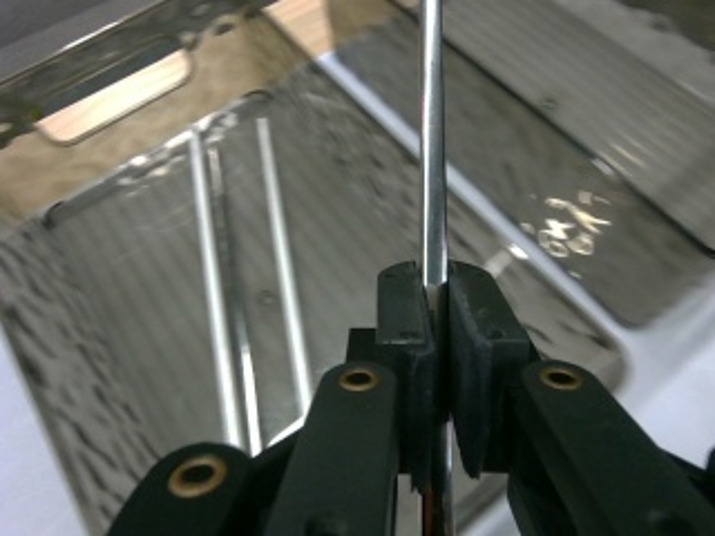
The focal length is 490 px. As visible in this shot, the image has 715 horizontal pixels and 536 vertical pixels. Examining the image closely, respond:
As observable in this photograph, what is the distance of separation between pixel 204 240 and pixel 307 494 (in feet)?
0.76

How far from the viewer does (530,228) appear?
0.24 m

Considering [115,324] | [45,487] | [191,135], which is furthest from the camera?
[191,135]

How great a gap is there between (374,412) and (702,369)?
0.705 feet

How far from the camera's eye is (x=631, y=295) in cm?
20.3

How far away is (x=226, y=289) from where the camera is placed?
0.25 meters

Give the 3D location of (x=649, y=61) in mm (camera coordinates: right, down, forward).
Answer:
(185, -131, 292)

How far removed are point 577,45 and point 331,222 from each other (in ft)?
0.67

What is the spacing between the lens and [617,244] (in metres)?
0.19

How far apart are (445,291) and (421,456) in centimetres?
3.4

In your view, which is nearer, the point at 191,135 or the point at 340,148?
the point at 340,148

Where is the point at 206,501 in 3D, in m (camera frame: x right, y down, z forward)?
(-0.016, 0.025, 0.053)

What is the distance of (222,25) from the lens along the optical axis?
264 mm

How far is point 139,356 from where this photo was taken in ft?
0.79

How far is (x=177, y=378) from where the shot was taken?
0.764 ft

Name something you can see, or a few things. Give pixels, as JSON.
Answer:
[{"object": "rod", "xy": [432, 135]}]

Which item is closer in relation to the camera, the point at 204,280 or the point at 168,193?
the point at 204,280

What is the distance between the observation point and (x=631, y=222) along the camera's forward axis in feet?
0.58
